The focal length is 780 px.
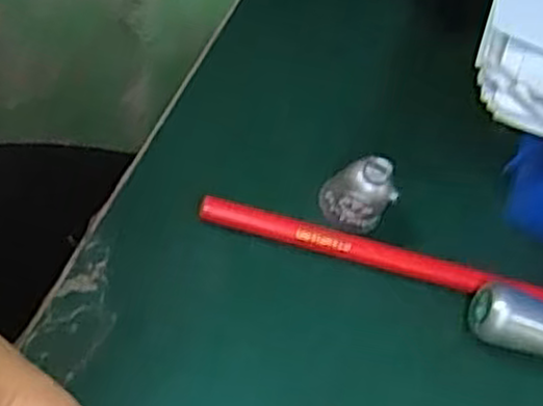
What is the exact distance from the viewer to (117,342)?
0.27 m

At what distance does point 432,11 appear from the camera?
36.1 cm

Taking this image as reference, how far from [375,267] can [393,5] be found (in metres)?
0.13

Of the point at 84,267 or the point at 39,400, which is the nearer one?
the point at 39,400

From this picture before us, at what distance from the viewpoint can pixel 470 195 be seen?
0.33 metres

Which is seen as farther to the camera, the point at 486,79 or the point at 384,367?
the point at 384,367

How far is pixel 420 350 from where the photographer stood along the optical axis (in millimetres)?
294

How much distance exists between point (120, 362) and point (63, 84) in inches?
46.01

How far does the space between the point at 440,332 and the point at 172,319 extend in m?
0.10

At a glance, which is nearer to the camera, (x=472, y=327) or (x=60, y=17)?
(x=472, y=327)

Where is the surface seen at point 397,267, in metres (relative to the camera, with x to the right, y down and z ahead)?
(0.047, 0.024, 0.304)

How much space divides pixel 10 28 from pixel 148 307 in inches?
46.23

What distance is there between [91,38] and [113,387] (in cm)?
114.2

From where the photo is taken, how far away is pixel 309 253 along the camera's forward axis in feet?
0.99

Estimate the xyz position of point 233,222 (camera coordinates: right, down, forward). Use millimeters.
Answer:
(-15, 7, 297)

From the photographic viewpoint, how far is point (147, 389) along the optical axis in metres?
0.27

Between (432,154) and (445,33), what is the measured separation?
2.41 inches

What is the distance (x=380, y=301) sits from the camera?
11.78 inches

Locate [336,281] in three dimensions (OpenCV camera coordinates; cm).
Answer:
(2.4, 2.9, 29.9)

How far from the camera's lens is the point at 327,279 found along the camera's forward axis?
298 mm

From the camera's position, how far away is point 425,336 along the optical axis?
29.7 cm

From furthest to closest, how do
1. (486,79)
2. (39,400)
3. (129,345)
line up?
(129,345), (486,79), (39,400)

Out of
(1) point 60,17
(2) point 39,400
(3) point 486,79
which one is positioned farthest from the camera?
(1) point 60,17
